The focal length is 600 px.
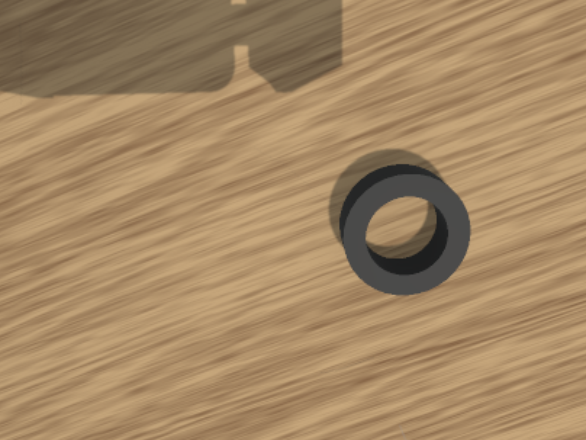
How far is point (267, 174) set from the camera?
0.24 metres

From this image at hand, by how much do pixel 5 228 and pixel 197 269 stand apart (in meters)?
0.08

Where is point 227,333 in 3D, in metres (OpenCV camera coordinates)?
(-0.029, 0.050, 0.263)

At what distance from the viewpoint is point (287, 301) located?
0.851 ft

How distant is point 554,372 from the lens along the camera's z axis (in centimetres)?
27.1

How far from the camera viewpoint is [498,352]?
267 millimetres

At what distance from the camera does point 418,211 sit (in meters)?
0.25

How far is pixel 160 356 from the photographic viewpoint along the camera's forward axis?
0.27 metres

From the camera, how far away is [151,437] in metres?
0.28

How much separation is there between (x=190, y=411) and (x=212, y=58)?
0.16m

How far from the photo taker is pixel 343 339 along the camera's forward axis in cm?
26.5

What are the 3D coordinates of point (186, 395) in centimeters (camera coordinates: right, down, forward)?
(-4.9, 8.1, 27.2)

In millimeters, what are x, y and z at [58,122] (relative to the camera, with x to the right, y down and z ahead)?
(-92, -38, 237)

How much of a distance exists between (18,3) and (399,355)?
209mm

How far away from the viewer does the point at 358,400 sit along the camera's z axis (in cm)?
27.4
